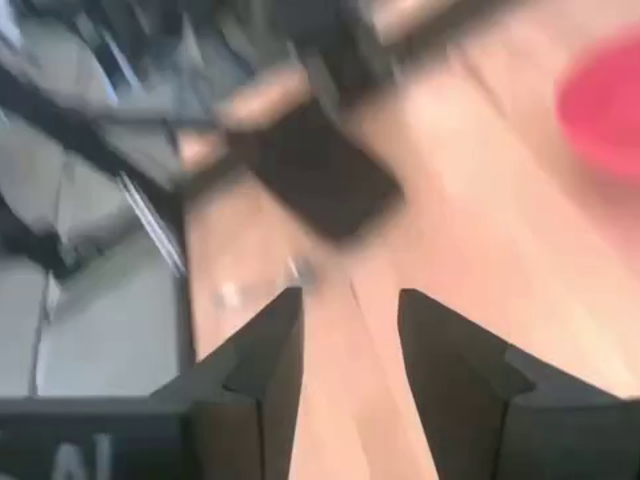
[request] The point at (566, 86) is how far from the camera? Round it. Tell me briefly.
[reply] The depth is 16 inches.
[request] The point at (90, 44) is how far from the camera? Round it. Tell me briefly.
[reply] Roughly 75 inches from the viewpoint.
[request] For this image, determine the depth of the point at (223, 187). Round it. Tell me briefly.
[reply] About 28 inches.
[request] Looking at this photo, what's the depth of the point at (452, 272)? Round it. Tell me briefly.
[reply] Somewhere near 18 inches.
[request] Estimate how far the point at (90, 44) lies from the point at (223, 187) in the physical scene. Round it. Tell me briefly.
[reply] Straight line: 65 inches.
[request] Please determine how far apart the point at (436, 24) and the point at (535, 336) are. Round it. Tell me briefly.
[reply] Approximately 18 inches.
